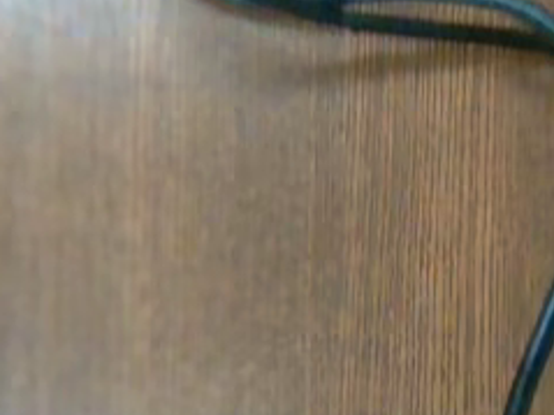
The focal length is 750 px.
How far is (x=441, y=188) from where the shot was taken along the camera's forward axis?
228mm

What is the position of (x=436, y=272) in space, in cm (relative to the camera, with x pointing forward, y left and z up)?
(22.6, -4.8, -2.0)

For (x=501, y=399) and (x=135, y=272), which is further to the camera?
(x=135, y=272)

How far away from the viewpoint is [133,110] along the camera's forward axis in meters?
0.247

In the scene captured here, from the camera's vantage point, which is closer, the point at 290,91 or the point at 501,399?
the point at 501,399

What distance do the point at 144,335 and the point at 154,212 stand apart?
39 mm

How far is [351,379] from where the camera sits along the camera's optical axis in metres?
0.226

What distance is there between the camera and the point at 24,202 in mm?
249

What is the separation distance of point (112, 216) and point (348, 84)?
86mm

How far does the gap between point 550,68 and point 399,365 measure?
101mm

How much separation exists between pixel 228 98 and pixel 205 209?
0.036m

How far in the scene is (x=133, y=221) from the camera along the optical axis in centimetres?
24.3

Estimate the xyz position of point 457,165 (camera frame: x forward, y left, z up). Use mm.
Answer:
(228, -55, 13)

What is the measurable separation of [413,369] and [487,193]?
0.058 meters

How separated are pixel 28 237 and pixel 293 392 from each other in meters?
0.099

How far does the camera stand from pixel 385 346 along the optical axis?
0.225 m

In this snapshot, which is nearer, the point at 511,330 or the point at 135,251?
the point at 511,330

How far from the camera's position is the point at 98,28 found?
0.829 feet

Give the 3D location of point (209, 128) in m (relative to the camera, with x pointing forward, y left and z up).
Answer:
(0.242, 0.021, 0.025)

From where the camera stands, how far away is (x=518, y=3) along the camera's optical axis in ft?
0.740

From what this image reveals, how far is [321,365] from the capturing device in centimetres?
22.8
